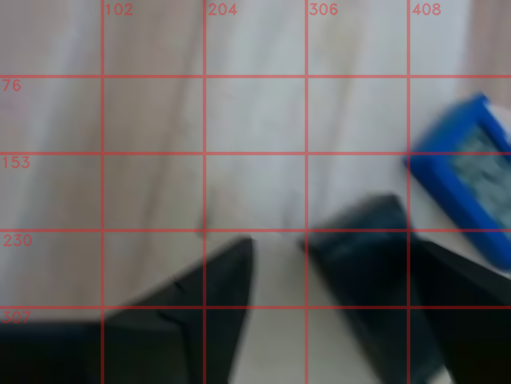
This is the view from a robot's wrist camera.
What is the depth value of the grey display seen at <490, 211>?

~12.8 centimetres.

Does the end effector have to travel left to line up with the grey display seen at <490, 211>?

No.

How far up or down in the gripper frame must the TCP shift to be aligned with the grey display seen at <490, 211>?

Up: 0.5 centimetres.

